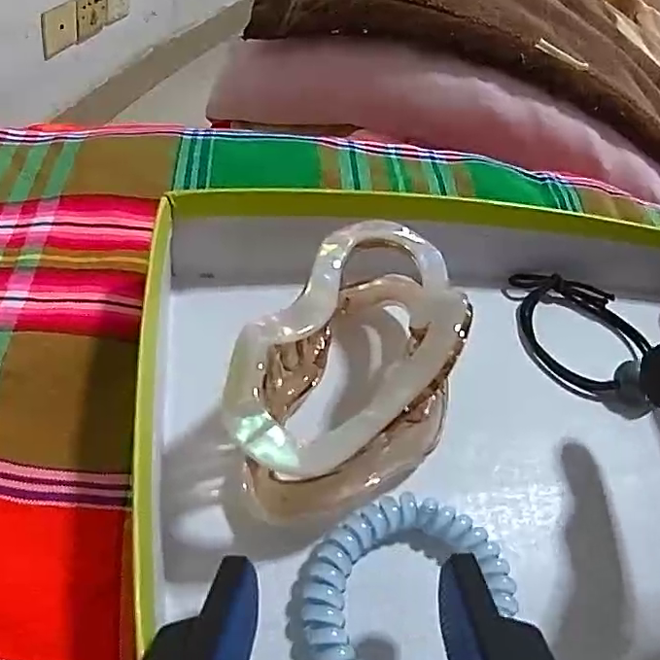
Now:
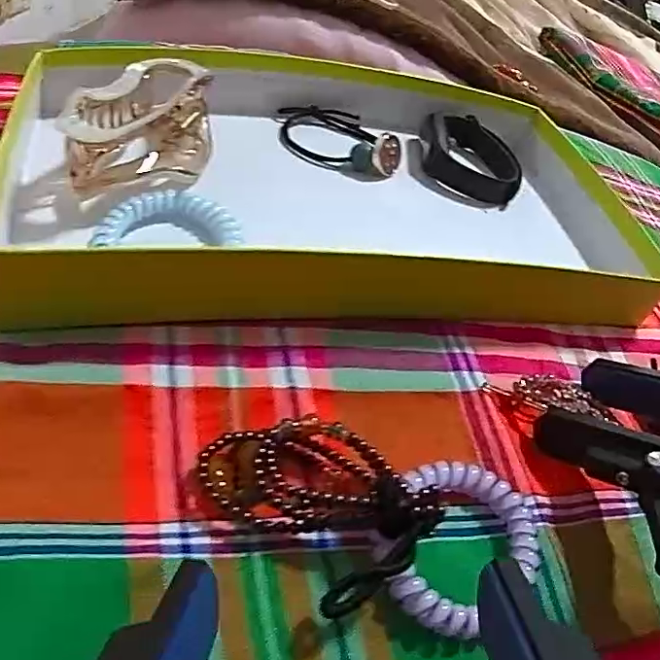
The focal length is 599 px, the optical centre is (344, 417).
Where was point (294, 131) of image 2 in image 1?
[536, 320]
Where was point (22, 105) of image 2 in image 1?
[154, 328]
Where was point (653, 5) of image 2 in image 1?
out of view
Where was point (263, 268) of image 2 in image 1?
out of view
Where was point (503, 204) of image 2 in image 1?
out of view
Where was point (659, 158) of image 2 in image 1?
out of view
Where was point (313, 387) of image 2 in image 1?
out of view
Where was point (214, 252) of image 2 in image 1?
out of view
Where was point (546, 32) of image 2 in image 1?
out of view
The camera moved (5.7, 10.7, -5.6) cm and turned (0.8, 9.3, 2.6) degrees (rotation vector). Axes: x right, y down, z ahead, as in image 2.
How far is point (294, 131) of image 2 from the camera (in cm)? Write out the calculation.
Same point in image 1: (536, 320)
Lens distortion: too large to triangulate
Depth: about 27.1 cm
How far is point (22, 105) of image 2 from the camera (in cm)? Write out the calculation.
Same point in image 1: (154, 328)
Lens distortion: too large to triangulate
Depth: about 18.9 cm
